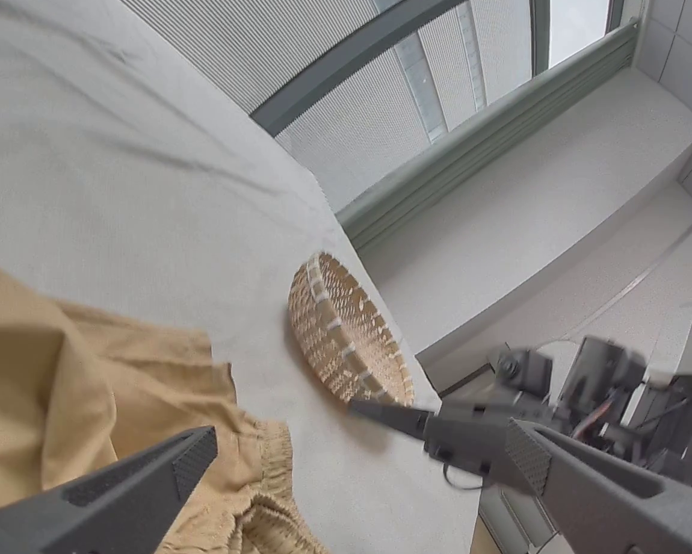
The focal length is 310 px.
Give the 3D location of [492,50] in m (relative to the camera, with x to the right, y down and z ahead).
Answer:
(0.771, -1.198, 1.324)

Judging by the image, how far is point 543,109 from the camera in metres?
1.645

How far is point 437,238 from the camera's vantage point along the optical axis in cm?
193.7

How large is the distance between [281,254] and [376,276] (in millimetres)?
1505

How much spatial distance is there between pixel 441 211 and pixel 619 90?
1702mm

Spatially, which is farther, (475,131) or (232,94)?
(475,131)

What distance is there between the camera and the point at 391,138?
5.106ft

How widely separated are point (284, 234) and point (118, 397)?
20.54 inches

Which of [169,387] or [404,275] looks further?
[404,275]

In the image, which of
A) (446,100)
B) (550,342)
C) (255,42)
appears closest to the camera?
(255,42)

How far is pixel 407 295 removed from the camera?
1949 mm

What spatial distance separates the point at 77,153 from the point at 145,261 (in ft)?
0.459

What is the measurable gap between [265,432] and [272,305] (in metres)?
0.212

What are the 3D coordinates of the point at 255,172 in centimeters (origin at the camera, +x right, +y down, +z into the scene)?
(-22.1, -25.3, 72.3)

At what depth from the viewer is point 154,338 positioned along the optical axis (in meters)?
0.233

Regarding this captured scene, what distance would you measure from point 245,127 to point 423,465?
1.030 meters

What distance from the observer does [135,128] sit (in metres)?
0.360

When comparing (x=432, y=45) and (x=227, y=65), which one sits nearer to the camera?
(x=227, y=65)

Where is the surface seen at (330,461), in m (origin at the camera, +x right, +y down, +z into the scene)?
(-0.019, 0.208, 0.321)

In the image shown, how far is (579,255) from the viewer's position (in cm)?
186.5

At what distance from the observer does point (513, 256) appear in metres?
1.733

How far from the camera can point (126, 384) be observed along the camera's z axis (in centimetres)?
17.2

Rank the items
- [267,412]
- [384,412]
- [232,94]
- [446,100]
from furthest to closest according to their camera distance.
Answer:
[446,100] > [232,94] > [267,412] > [384,412]
